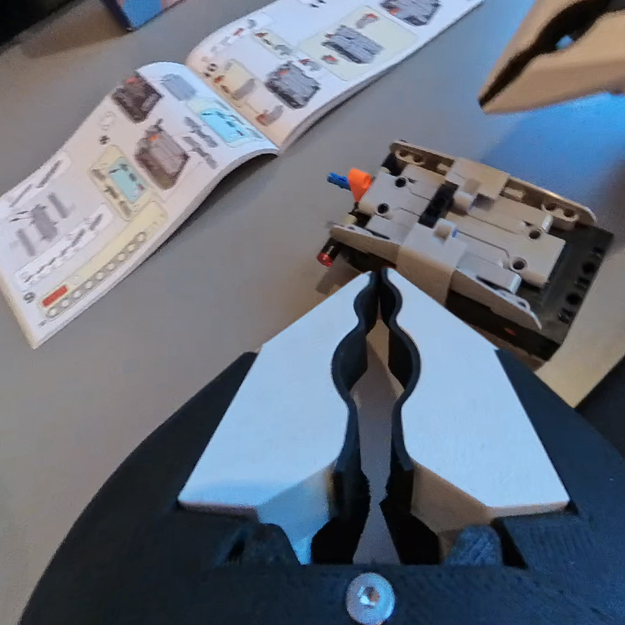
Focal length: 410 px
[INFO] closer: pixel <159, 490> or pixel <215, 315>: pixel <159, 490>
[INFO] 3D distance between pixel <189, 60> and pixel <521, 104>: 10.3 inches
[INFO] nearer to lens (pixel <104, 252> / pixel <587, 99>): pixel <587, 99>
